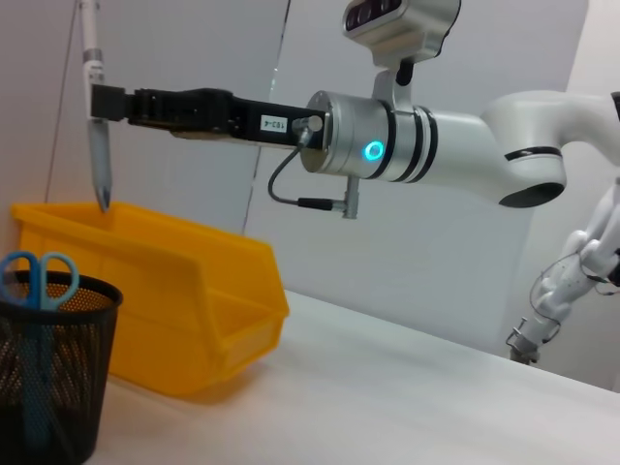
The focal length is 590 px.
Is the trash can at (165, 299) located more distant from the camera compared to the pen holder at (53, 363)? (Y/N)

Y.

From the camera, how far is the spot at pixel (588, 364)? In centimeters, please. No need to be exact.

236 centimeters.

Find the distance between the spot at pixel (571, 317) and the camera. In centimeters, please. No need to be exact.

I'd estimate 236 centimeters.

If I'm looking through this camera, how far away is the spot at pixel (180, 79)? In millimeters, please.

The camera is 673 millimeters from the spot at pixel (180, 79).

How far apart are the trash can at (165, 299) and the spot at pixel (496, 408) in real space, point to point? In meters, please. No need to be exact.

approx 0.36 meters

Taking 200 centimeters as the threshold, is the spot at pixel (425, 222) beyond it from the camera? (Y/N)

N.

